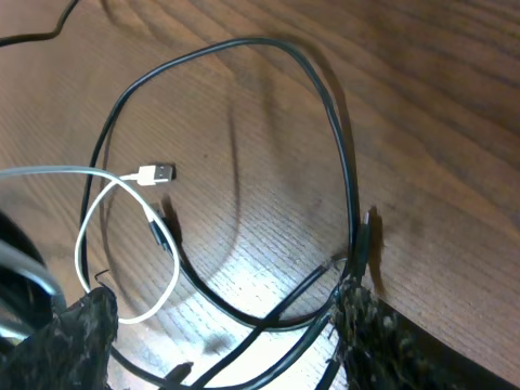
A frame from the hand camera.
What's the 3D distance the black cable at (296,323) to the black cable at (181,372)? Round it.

around 9 centimeters

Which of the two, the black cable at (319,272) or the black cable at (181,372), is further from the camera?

the black cable at (181,372)

